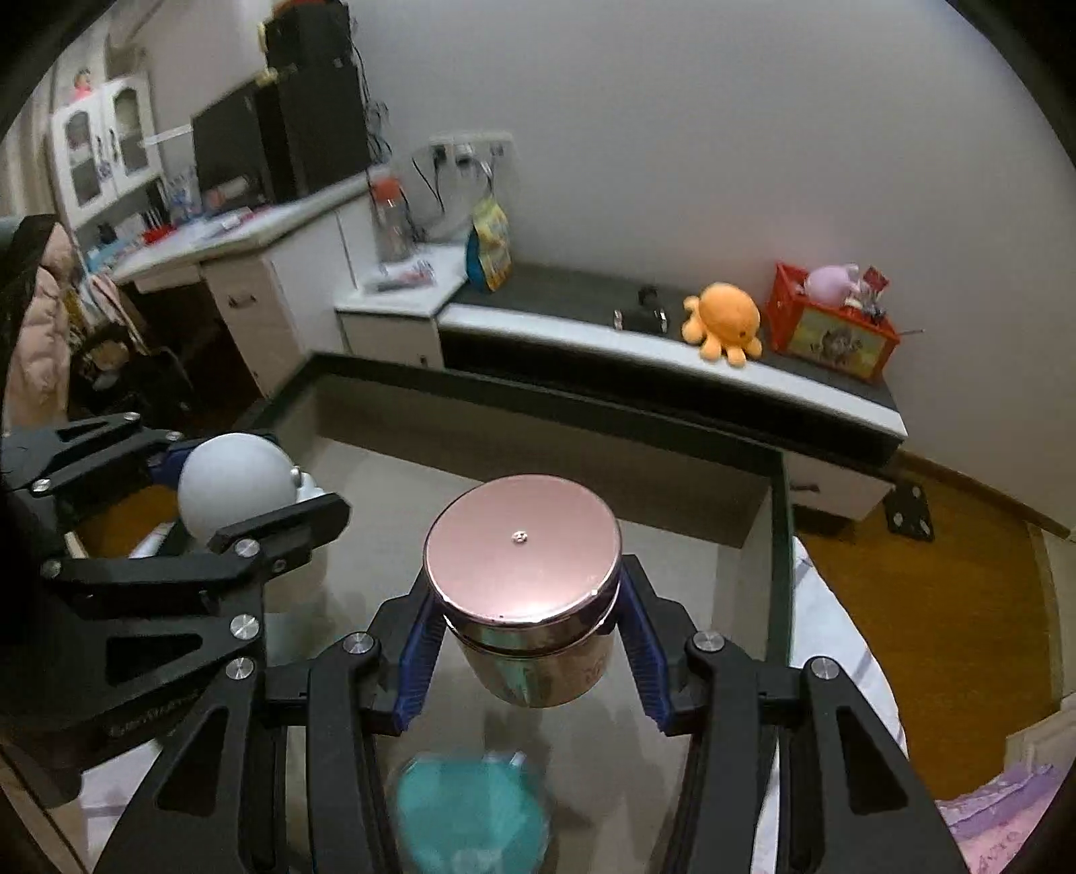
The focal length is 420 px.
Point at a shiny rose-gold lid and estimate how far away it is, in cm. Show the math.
Location: (521, 559)
Edge pixels: (424, 562), (619, 562)
Size in pixels = 619 - 424 = 195 px
True size ≈ 4.1 cm
Depth = focal length * true size / size in pixels = 420 * 4.1 / 195 = 8.8 cm
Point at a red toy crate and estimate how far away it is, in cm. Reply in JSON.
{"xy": [842, 341], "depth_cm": 73.5}
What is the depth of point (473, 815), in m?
0.096
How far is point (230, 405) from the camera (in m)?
1.364
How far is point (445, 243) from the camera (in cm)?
110.6
